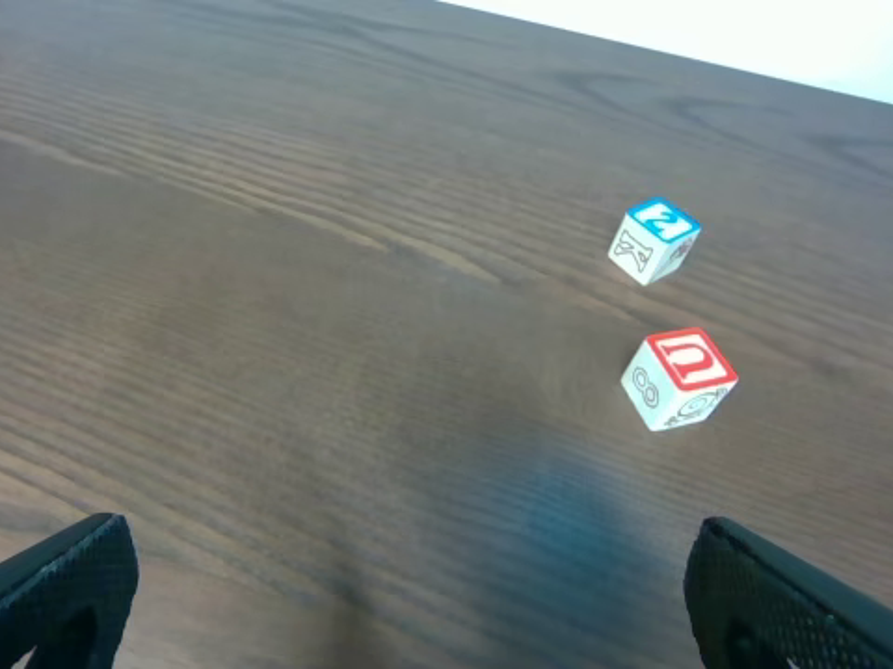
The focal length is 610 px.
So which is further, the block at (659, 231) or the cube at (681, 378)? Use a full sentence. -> Out of the block at (659, 231) and the cube at (681, 378), the one further from the camera is the block.
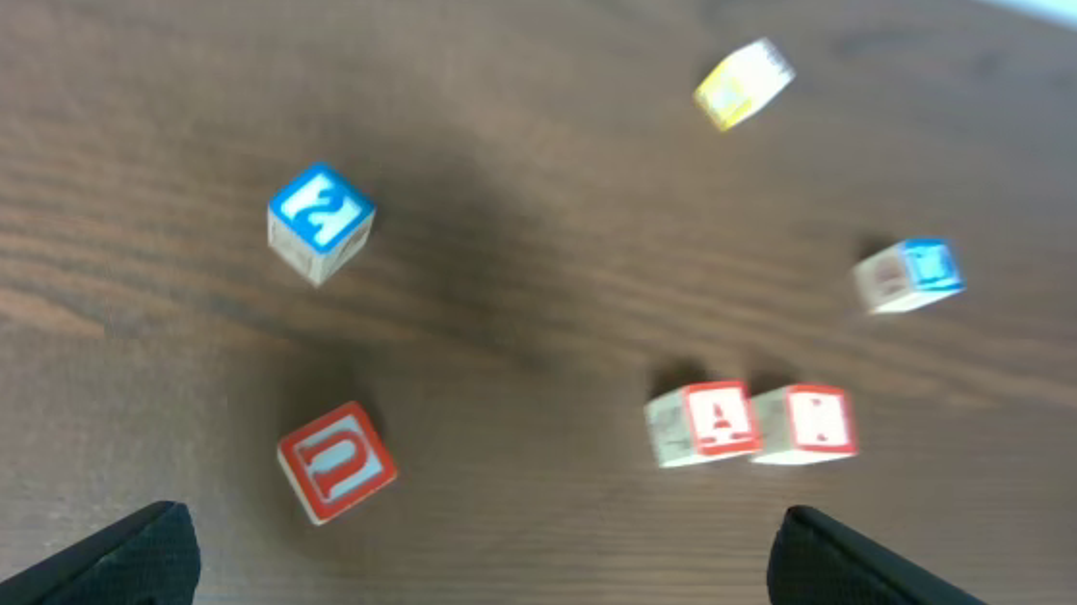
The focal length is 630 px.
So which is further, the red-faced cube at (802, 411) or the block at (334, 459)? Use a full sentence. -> Out of the red-faced cube at (802, 411) and the block at (334, 459), the one further from the camera is the red-faced cube.
